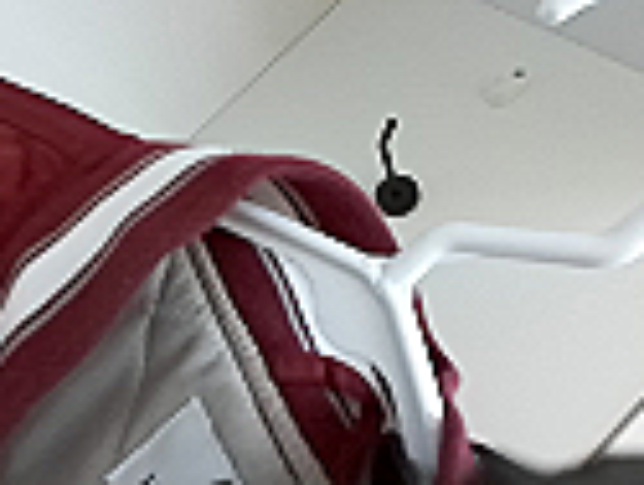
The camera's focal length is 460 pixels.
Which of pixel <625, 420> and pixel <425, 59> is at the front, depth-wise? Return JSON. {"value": "pixel <625, 420>"}
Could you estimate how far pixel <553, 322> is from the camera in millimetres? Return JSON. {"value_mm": 362}
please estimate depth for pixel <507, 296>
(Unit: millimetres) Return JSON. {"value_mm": 381}
